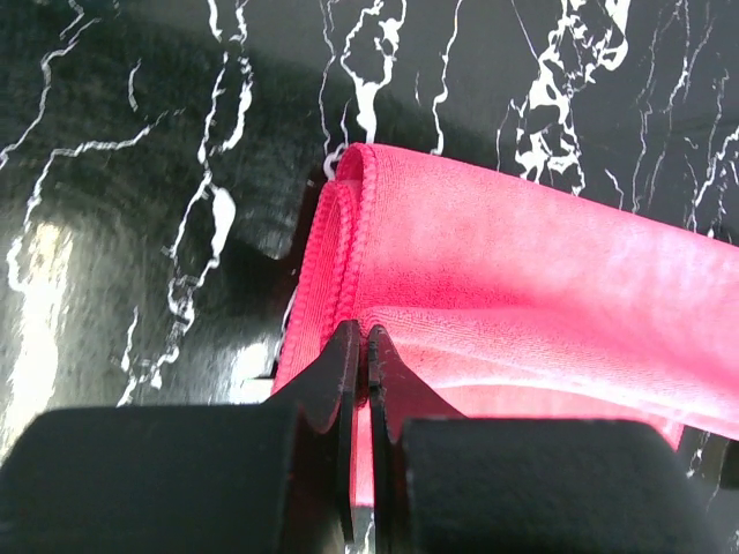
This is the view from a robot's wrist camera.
In this picture, how far from the camera is the spot at pixel 47,103? In mm, please. -> 153 mm
Could you work out the distance between the spot at pixel 480,345 and the spot at pixel 47,103? In mm, please. -> 173 mm
Please tell me the depth of the spot at pixel 132,46 as seen from the camera. In mm, please. -> 159 mm
Tell me the distance from the viewpoint to the spot at pixel 480,345. In mm, please. -> 163 mm
